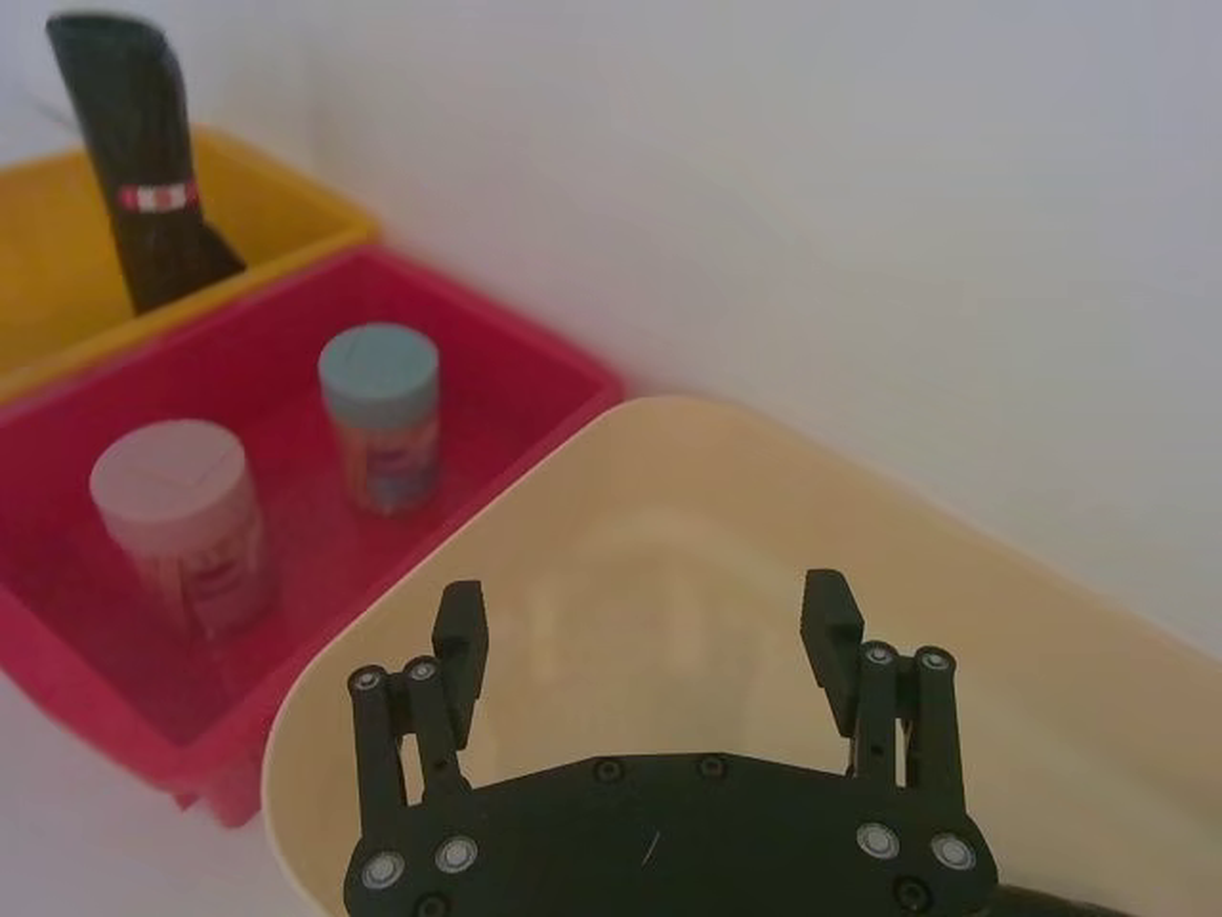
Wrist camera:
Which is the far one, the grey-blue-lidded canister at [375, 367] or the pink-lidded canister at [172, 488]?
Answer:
The grey-blue-lidded canister
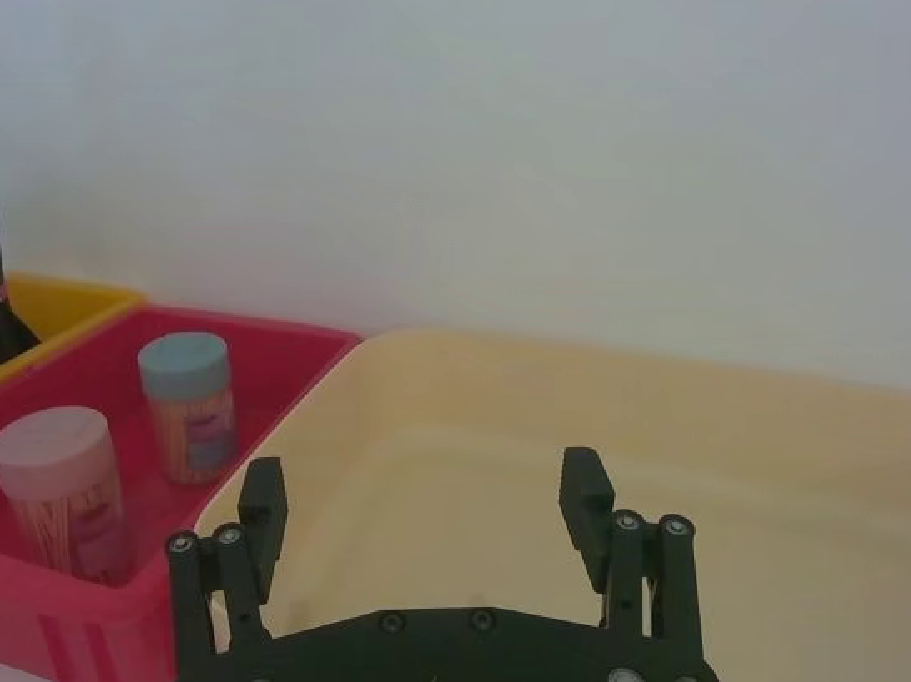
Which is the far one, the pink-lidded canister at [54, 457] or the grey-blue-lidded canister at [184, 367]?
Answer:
The grey-blue-lidded canister
